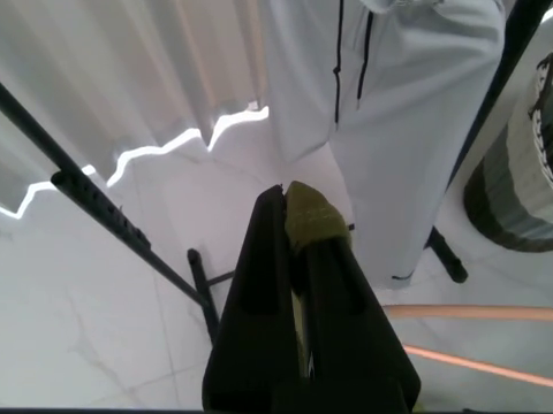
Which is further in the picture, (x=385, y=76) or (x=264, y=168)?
(x=264, y=168)

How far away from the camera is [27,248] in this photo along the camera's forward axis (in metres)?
1.315

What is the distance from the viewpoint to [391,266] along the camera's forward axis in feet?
2.645

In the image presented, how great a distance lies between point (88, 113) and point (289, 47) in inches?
37.86

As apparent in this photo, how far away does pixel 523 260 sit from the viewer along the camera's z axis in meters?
1.130

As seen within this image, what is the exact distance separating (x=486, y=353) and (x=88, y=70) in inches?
54.27

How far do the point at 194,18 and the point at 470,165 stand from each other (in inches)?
39.30

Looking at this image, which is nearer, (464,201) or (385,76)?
(385,76)

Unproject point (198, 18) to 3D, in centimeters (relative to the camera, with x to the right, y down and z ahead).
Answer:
(-22.9, -55.5, 109.4)

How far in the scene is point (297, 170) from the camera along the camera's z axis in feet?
4.463

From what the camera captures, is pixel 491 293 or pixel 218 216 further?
pixel 218 216

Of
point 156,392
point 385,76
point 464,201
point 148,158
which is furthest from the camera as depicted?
point 148,158

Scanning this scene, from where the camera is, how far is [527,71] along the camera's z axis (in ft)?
4.771

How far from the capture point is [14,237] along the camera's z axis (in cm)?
134.7

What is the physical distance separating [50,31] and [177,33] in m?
0.344

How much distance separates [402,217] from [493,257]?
2.217 ft

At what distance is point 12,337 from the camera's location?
3.786ft

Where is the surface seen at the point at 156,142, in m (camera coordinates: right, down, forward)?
(-0.470, -0.253, 1.443)

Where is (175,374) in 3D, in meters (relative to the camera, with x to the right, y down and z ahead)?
(-0.291, 0.484, 1.063)

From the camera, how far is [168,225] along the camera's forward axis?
1309mm

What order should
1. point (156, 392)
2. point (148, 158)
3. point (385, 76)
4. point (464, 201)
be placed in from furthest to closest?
point (148, 158) > point (464, 201) > point (156, 392) > point (385, 76)

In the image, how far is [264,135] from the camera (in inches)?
57.40

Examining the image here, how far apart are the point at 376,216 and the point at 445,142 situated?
0.255 meters
